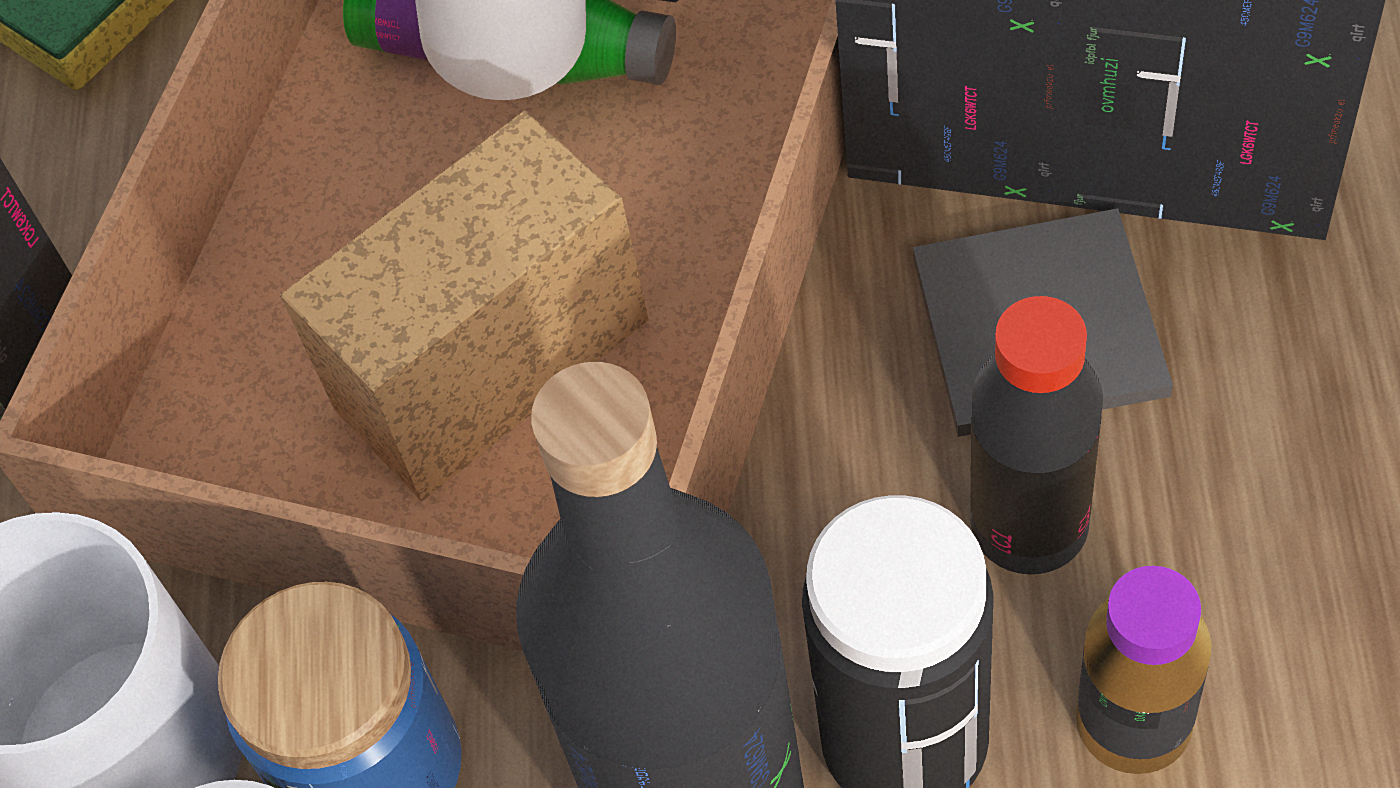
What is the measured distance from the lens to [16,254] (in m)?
0.905

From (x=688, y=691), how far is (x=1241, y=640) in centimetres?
28.4

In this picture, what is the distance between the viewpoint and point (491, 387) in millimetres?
894

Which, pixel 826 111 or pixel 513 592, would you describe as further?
pixel 826 111

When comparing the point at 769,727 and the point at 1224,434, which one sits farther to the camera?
the point at 1224,434

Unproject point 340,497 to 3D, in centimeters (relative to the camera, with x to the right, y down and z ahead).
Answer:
(-14.3, 4.1, 91.9)

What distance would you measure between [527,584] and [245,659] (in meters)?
0.154

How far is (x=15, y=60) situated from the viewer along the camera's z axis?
3.452 feet

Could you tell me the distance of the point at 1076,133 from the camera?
35.93 inches

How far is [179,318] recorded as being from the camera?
3.181 feet

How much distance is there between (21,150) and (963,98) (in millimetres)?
421

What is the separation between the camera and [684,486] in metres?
0.825

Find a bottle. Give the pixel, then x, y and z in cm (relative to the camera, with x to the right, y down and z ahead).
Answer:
(1035, 439), at (11.5, 1.6, 79.0)

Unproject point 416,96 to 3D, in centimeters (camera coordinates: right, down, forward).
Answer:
(-12.5, -13.1, 101.6)

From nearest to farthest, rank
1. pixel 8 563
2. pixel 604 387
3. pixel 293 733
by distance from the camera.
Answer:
pixel 604 387, pixel 293 733, pixel 8 563

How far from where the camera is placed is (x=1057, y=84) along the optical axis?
888 mm

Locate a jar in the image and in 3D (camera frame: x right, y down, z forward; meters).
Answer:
(335, 695), at (-0.122, 0.101, 0.773)

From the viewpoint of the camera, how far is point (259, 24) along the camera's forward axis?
0.995 meters

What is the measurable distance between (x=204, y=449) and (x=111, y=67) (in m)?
0.212
